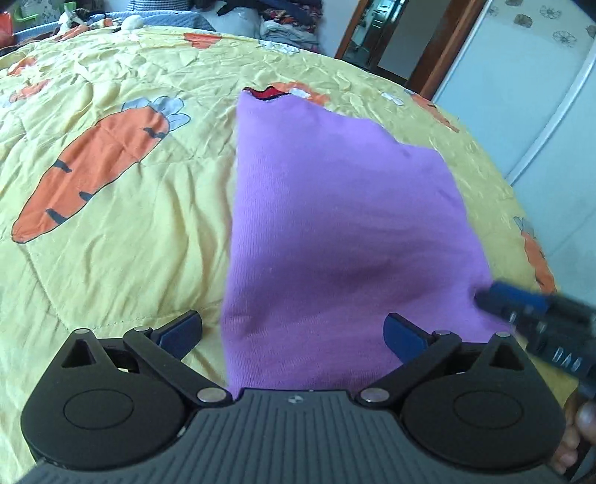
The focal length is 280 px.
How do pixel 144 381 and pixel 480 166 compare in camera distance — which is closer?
pixel 144 381

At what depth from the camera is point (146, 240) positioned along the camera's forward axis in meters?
0.165

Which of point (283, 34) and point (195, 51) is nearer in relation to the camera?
point (195, 51)

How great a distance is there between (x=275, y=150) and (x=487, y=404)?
0.657 feet

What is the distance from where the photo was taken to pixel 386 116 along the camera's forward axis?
42.4 cm

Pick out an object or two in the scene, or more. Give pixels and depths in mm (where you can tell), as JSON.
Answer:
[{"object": "purple knit garment", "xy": [335, 231], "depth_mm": 180}, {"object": "white wardrobe", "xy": [521, 93]}, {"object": "yellow carrot-print quilt", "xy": [111, 260], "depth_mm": 148}]

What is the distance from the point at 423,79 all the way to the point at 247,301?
2660 millimetres

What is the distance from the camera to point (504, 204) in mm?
391

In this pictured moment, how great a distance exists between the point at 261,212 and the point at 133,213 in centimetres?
9.5

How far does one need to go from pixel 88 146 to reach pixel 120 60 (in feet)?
0.879

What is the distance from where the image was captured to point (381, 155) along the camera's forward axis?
0.261 meters

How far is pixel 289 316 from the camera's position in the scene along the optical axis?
0.145m

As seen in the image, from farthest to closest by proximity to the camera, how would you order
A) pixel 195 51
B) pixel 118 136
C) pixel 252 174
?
pixel 195 51 → pixel 118 136 → pixel 252 174

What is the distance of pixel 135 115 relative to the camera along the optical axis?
236 mm

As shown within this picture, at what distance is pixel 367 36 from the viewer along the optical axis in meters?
3.132

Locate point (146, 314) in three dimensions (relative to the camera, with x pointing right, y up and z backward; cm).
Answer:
(-8.3, -3.7, -13.8)

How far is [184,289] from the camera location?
15.4 centimetres

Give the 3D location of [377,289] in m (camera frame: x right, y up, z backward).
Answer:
(0.054, -0.026, -0.174)
